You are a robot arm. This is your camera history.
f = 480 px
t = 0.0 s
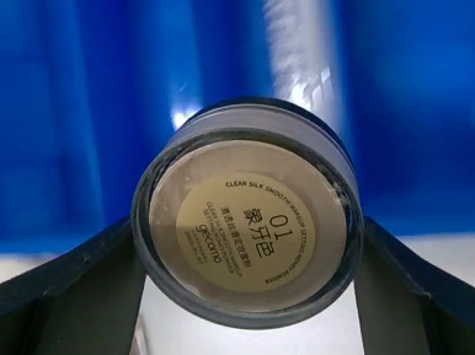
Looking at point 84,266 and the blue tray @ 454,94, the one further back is the blue tray @ 454,94.
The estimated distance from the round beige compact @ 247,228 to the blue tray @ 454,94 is 21 centimeters.
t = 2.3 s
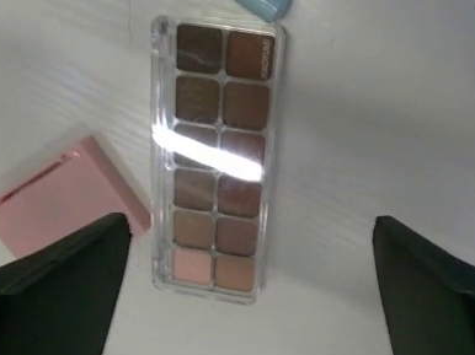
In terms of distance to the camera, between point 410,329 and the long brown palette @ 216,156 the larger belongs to the long brown palette @ 216,156.
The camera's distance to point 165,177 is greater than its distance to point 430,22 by 5 centimeters.
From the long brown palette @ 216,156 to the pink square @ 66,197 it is 8 centimeters.
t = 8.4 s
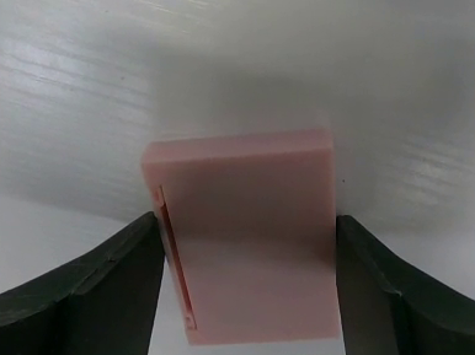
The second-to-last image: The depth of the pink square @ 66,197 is 23 centimeters.
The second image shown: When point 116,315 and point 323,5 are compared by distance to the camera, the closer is point 323,5.
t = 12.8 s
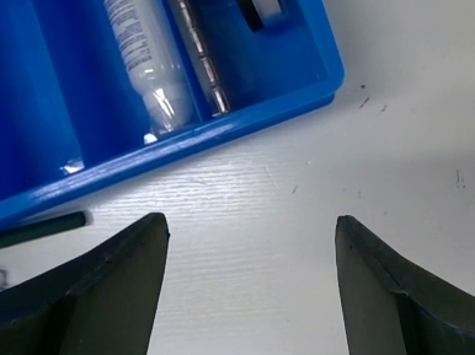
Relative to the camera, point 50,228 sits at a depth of 38 centimeters.
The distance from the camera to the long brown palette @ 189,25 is 31 centimeters.
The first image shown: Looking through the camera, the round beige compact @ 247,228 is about 12 centimeters away.
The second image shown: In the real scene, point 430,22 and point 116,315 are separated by 21 centimeters, point to point.
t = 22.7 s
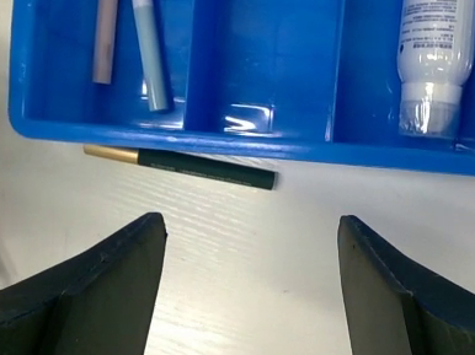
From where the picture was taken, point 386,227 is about 32 centimeters away.
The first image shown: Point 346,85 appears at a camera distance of 27 centimeters.
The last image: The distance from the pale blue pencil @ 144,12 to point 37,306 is 27 centimeters.
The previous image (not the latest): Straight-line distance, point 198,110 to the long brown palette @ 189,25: 6 centimeters.
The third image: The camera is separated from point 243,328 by 16 centimeters.
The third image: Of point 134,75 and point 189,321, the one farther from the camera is point 189,321.
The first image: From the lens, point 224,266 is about 13 centimeters away.
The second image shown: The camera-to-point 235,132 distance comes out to 20 centimeters.
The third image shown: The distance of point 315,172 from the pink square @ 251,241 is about 3 centimeters.
